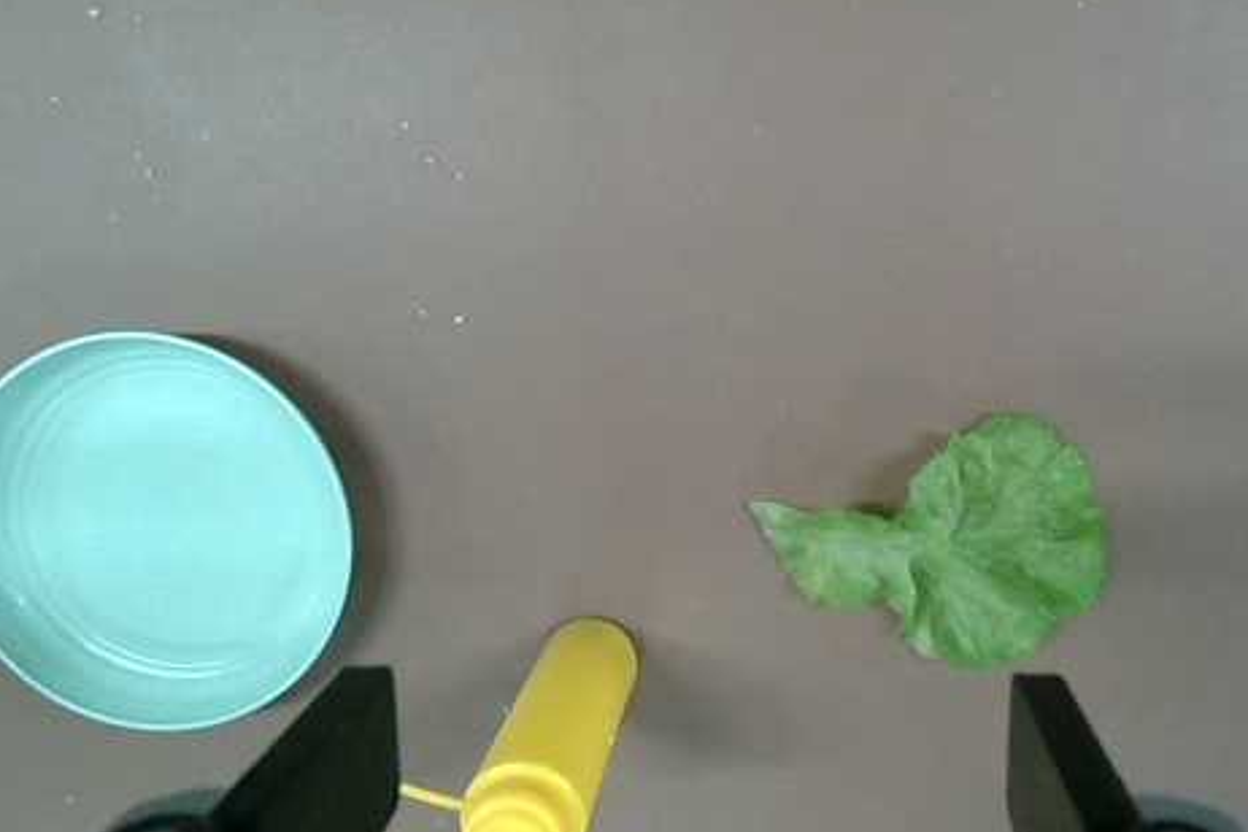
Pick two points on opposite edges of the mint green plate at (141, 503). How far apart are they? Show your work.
Real size ≈ 19.7 cm
Opposite edges: (147, 333), (147, 728)
Size in the image = 728 − 333 = 395 px
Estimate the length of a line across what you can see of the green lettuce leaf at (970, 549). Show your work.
Real size ≈ 14.4 cm
Opposite edges: (821, 604), (1098, 503)
Size in the image = √((1098 − 821)² + (604 − 503)²) = 295 px
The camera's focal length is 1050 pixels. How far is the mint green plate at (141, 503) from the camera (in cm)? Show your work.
Distance from the camera = focal length × real size ÷ size in the image = 1050 × 19.7 ÷ 395 = 52.4 cm
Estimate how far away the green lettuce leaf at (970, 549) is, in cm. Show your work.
Distance from the camera = focal length × real size ÷ size in the image = 1050 × 14.4 ÷ 295 = 51.3 cm
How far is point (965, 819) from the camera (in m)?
0.536
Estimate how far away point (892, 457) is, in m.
0.512
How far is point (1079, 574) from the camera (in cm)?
50.7
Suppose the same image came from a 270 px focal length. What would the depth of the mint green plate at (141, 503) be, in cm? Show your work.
Distance from the camera = focal length × real size ÷ size in the image = 270 × 19.7 ÷ 395 = 13.5 cm
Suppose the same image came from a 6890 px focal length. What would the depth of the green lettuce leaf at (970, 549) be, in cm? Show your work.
Distance from the camera = focal length × real size ÷ size in the image = 6890 × 14.4 ÷ 295 = 336.3 cm
